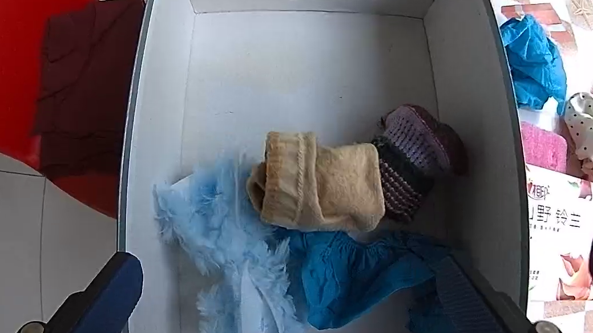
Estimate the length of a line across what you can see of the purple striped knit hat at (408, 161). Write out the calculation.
True size: about 5.2 cm
Edge pixels: (380, 129), (432, 188)
Size in pixels = sqrt((432 - 380)^2 + (188 - 129)^2) = 79 px
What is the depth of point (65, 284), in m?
0.763
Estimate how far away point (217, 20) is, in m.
0.272
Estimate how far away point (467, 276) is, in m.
0.087
